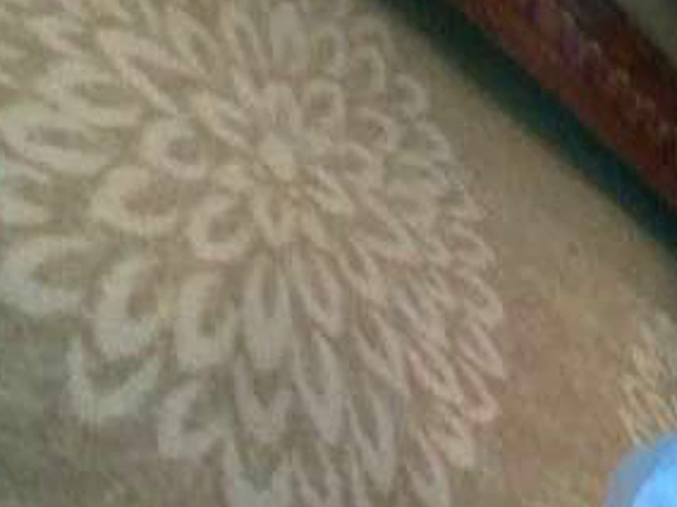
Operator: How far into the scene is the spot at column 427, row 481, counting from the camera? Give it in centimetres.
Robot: ~52.9 centimetres.
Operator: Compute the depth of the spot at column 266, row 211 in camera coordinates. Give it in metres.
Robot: ~0.551 metres.
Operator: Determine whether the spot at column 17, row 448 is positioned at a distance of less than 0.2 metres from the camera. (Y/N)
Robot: N.
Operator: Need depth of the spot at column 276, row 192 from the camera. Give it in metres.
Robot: ~0.566 metres.
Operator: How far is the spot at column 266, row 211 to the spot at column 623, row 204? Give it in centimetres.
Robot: ~54.3 centimetres.
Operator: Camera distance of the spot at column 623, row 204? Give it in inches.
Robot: ~36.4 inches.
